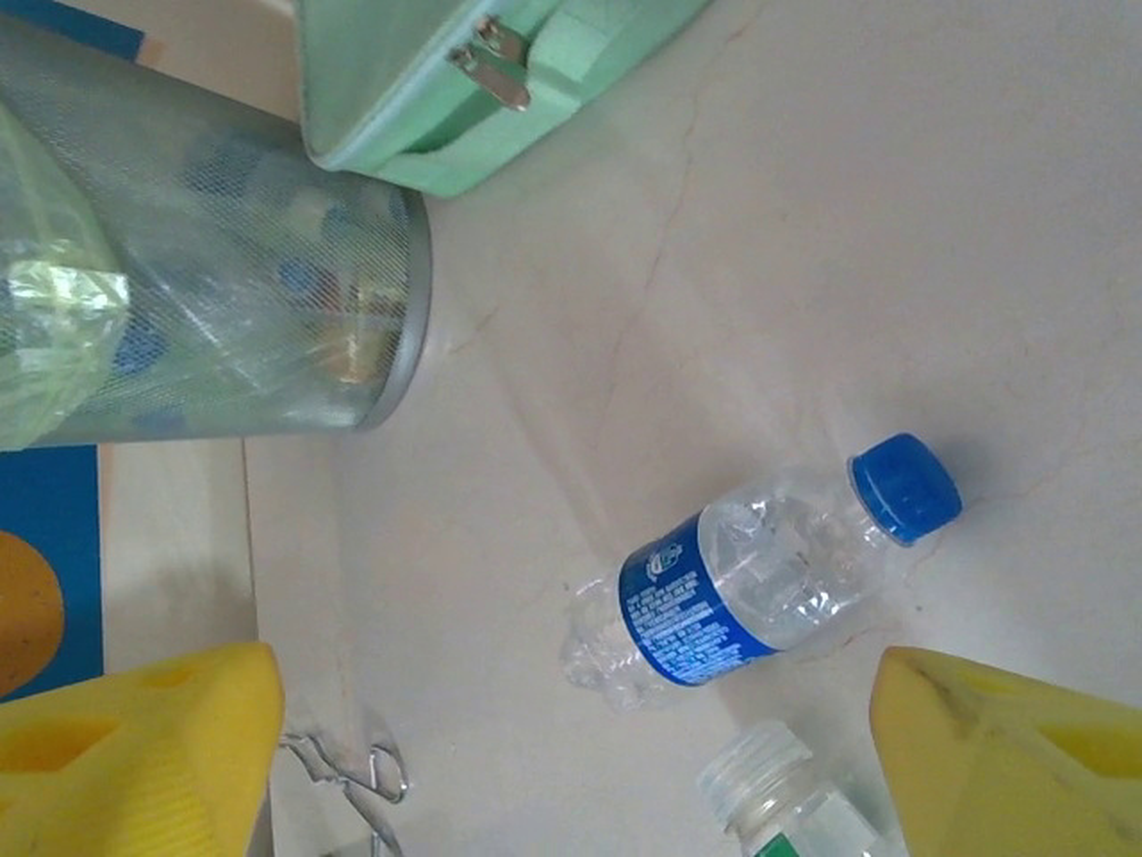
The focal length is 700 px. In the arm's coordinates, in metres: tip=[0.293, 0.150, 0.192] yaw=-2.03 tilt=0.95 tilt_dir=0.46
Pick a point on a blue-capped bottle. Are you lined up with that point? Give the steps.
Blue-capped bottle: pixel (791, 549)
Spot straight below the gripper: (1009, 558)
Gap right in the image ≈ -0.047 m
Gap up in the image ≈ 0.002 m
Image right, in the arm's axes = (cos(yaw), sin(yaw)) = (cos(-2.03), sin(-2.03)) = (-0.443, -0.896)
Image up, in the arm's axes = (-sin(yaw), cos(yaw)) = (0.896, -0.443)
Move = gap right × image right + gap up × image up = -0.047 × (-0.443, -0.896) + 0.002 × (0.896, -0.443) = (0.023, 0.041) m
Target = tip + move = (0.293, 0.150) + (0.023, 0.041) = (0.316, 0.191) m
Distance to move = √(0.023² + 0.041²) = 0.047 m
Lined up (within 0.02 m)? 0.047 ≥ 0.02, so no
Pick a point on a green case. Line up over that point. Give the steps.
Green case: pixel (425, 93)
Spot straight below the gripper: (1009, 558)
Gap right in the image ≈ -0.212 m
Gap up in the image ≈ 0.201 m
Image right, in the arm's axes = (cos(yaw), sin(yaw)) = (cos(-2.03), sin(-2.03)) = (-0.443, -0.896)
Image up, in the arm's axes = (-sin(yaw), cos(yaw)) = (0.896, -0.443)
Move = gap right × image right + gap up × image up = -0.212 × (-0.443, -0.896) + 0.201 × (0.896, -0.443) = (0.274, 0.101) m
Target = tip + move = (0.293, 0.150) + (0.274, 0.101) = (0.567, 0.251) m
Distance to move = √(0.274² + 0.101²) = 0.292 m
Lined up already (within 0.02 m)? 0.292 ≥ 0.02, so no
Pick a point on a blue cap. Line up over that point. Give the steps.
Blue cap: pixel (905, 490)
Spot straight below the gripper: (1009, 558)
Gap right in the image ≈ -0.017 m
Gap up in the image ≈ 0.022 m
Image right, in the arm's axes = (cos(yaw), sin(yaw)) = (cos(-2.03), sin(-2.03)) = (-0.443, -0.896)
Image up, in the arm's axes = (-sin(yaw), cos(yaw)) = (0.896, -0.443)
Move = gap right × image right + gap up × image up = -0.017 × (-0.443, -0.896) + 0.022 × (0.896, -0.443) = (0.027, 0.005) m
Target = tip + move = (0.293, 0.150) + (0.027, 0.005) = (0.320, 0.155) m
Distance to move = √(0.027² + 0.005²) = 0.027 m
Lined up already (within 0.02 m)? 0.027 ≥ 0.02, so no
